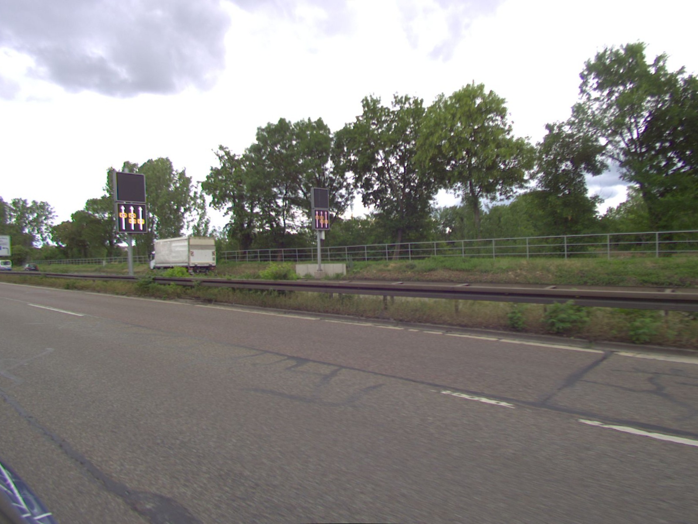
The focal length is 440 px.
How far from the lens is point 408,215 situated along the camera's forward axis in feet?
123

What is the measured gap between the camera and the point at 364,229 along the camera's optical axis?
4344 centimetres

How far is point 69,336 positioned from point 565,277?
20142mm

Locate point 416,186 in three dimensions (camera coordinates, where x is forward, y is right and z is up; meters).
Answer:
(37.96, 5.88, 6.38)

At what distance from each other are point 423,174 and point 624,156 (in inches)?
527

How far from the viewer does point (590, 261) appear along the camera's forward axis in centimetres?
2202

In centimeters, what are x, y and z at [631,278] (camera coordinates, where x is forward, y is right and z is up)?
(1911, 1250, -70)

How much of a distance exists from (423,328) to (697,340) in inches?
186

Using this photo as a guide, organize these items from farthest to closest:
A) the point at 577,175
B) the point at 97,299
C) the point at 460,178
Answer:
the point at 460,178
the point at 577,175
the point at 97,299

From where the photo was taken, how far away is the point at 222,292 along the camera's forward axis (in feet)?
51.2

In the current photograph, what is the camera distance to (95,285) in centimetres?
2558

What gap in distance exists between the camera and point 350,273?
1227 inches

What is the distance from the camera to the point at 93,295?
75.3 ft

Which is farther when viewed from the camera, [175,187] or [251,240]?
[175,187]

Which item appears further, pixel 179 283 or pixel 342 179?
pixel 342 179

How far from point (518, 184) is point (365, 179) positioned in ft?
46.5

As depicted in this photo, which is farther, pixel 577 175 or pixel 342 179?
pixel 342 179

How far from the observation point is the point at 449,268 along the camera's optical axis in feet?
85.3

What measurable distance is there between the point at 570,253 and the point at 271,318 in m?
22.1

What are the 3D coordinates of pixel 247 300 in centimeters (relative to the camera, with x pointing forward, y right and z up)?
(1458, -340, -124)

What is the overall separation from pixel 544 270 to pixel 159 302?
60.1ft

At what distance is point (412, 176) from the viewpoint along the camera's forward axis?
4111 centimetres

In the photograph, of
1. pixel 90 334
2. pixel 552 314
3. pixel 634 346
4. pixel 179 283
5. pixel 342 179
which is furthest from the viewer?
pixel 342 179
